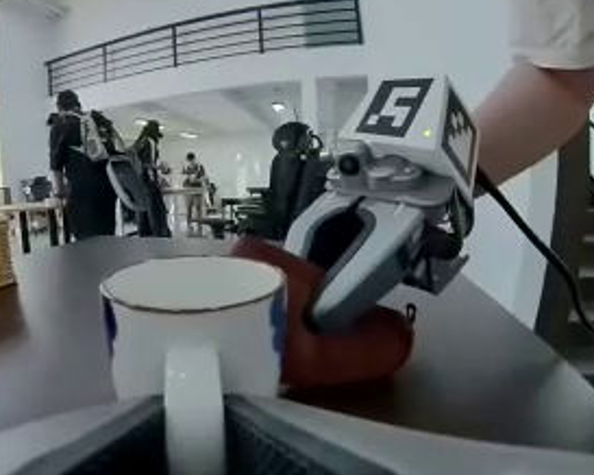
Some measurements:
Which one's further back, the white handle located at (192, 423) or the spot at pixel (312, 269)? the spot at pixel (312, 269)
Can you see whether the spot at pixel (444, 175) or the spot at pixel (301, 423) is farther from the camera? the spot at pixel (444, 175)
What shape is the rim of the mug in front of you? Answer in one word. Round
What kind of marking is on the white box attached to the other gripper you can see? Black-and-white square marker patterns
does the camera sit more than 4 inches from the spot at pixel (329, 310)
Reply YES or NO. YES
What's the distance from my viewpoint to the spot at pixel (340, 295), in inches? Round it. Write numbers in words. seven inches
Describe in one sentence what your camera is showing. A white mug stands on a dark tabletop in front of a reddish-brown object held by another gripper, with a person's arm on the right and several people in a large room behind.
